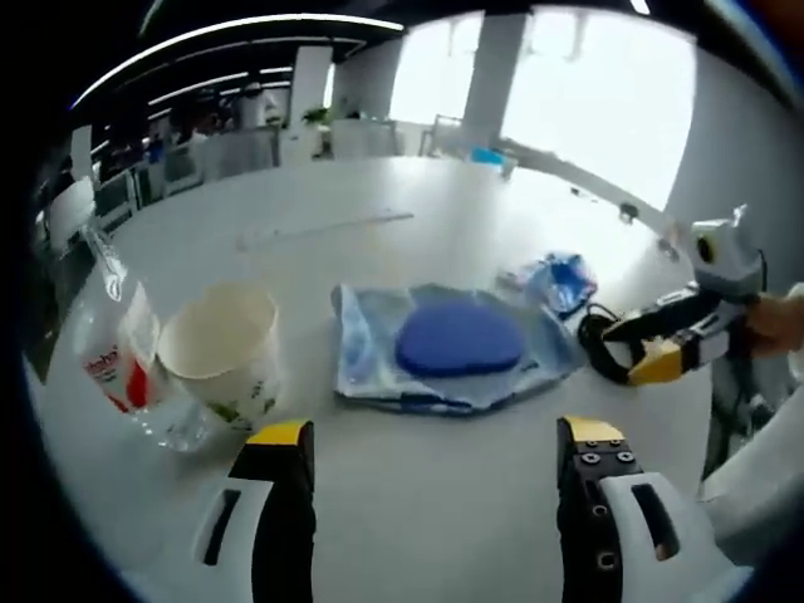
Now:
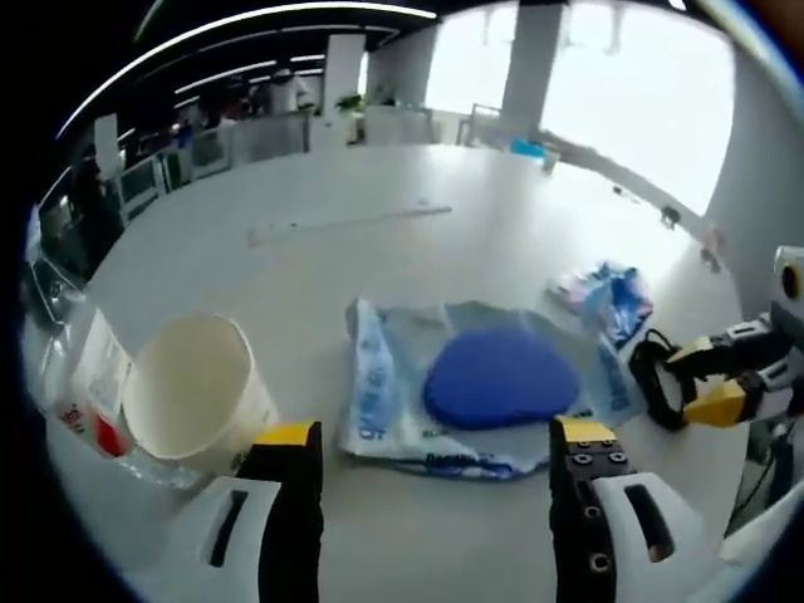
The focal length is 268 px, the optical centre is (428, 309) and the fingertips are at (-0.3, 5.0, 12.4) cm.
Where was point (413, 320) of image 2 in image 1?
[384, 299]
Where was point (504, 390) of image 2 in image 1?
[460, 347]
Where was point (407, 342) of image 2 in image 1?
[380, 314]
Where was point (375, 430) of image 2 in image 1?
[359, 377]
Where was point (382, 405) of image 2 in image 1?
[364, 359]
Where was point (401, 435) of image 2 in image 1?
[380, 381]
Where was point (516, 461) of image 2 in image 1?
[475, 400]
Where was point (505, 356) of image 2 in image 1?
[460, 323]
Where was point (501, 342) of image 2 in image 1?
[457, 313]
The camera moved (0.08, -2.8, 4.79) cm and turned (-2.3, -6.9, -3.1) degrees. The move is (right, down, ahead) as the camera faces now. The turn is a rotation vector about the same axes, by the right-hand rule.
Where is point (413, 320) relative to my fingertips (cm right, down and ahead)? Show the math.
Match in image 1: (384, 299)
Lens distortion: small
Corrected for the turn = (384, 299) rotated by (2.3, 6.9, 3.1) degrees = (417, 287)
Disparity in y = 287 − 320 = -33 px
Pixels from centre = 287 − 309 = -22 px
Depth = (focal length × move down − pixels from centre × move ahead) / disparity = (268 × (-2.8) − (-22) × 4.79) / (-33) = (-750.4 − (-105.38)) / (-33) = -645.02 / (-33) = 19.5 cm
Right of the camera = (x − centre x) × depth / focal length = (413 − 428) × 19.5 / 268 = -1.1 cm
Down from the camera = (y − centre y) × depth / focal length = (320 − 309) × 19.5 / 268 = 0.8 cm
From the fingertips = (right, down, depth) − fingertips = (-1.1, 0.8, 19.5) − (-0.3, 5.0, 12.4) = (-0.8, -4.2, 7.1) cm
Would closing now pinch that exact spot? no
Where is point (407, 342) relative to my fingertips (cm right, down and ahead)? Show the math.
Match in image 1: (380, 314)
Lens distortion: small
Corrected for the turn = (380, 314) rotated by (2.3, 6.9, 3.1) degrees = (413, 302)
Disparity in y = 302 − 342 = -40 px
Pixels from centre = 302 − 309 = -7 px
Depth = (focal length × move down − pixels from centre × move ahead) / disparity = (268 × (-2.8) − (-7) × 4.79) / (-40) = (-750.4 − (-33.53)) / (-40) = -716.87 / (-40) = 17.9 cm
Right of the camera = (x − centre x) × depth / focal length = (407 − 428) × 17.9 / 268 = -1.4 cm
Down from the camera = (y − centre y) × depth / focal length = (342 − 309) × 17.9 / 268 = 2.2 cm
From the fingertips = (right, down, depth) − fingertips = (-1.4, 2.2, 17.9) − (-0.3, 5.0, 12.4) = (-1.1, -2.8, 5.5) cm
Would closing now pinch that exact spot? no
